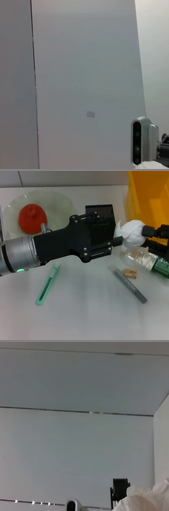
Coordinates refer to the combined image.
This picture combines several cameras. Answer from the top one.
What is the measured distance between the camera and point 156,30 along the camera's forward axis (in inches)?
67.98

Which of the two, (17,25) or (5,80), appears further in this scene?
(17,25)

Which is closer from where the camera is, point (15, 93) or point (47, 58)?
point (15, 93)

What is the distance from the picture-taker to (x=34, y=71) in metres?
0.844

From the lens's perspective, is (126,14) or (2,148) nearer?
(2,148)

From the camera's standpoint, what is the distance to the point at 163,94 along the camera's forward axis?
169.2 centimetres

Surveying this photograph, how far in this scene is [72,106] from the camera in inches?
32.55

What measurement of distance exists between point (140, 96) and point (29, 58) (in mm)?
436

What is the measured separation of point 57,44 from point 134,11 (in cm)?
32.3

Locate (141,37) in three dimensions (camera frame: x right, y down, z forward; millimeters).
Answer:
(463, -385, 1771)

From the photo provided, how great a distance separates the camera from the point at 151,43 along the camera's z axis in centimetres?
173.5

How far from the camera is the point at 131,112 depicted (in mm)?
805

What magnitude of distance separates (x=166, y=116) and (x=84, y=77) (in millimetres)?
1084

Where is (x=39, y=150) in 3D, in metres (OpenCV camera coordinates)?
(-0.166, 0.245, 0.821)

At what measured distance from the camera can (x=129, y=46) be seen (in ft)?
2.714

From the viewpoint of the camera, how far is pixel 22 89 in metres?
0.753

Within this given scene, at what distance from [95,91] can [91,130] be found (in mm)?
146
